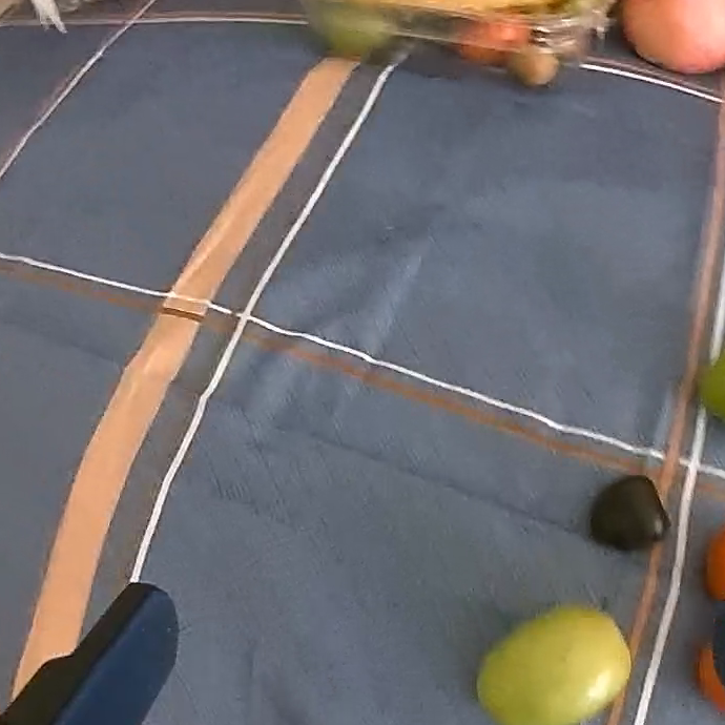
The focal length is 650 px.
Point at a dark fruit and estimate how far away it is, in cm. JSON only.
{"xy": [628, 520], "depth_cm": 21.2}
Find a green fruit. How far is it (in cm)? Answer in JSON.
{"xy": [564, 662], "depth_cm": 17.9}
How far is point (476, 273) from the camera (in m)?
0.271
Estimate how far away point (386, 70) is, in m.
0.330
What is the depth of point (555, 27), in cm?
27.2
